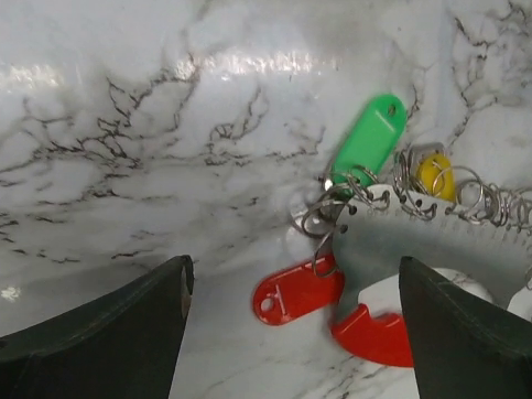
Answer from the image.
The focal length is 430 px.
How far ahead of your fingertips is the red-tagged key seen at (293, 292), counting only the way the gripper faces? A rough figure will do.
1 cm
Question for the scene: gripper goes 3 cm ahead in its facing direction — is the green tag still beyond it? (Y/N)
Y
Could you tell me how far to the left or right the green tag is from the fingers? A rough figure will do.
right 3 cm
